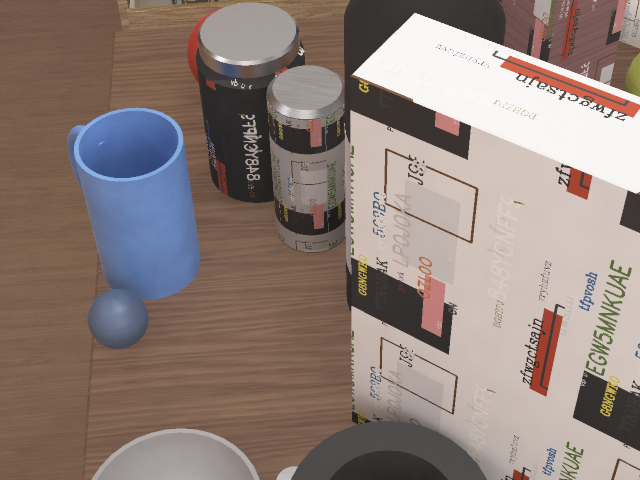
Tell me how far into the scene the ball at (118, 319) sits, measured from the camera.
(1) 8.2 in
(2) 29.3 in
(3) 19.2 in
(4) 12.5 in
(2)
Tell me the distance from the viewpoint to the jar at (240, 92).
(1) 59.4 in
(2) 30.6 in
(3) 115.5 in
(2)
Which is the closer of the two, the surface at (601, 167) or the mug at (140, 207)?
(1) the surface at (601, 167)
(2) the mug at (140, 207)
(1)
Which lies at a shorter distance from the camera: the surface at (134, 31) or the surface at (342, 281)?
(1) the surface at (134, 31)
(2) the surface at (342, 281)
(2)
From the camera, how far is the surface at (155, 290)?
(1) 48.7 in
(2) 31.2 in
(2)
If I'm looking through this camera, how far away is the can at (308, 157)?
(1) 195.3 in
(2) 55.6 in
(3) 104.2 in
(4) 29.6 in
(4)
